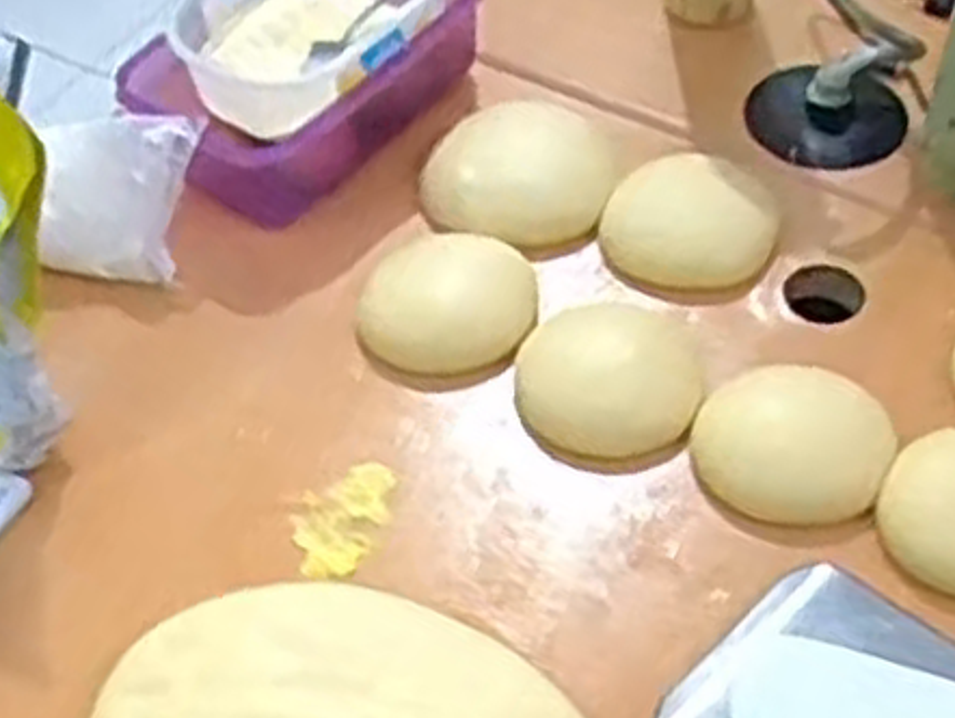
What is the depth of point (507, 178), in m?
0.881
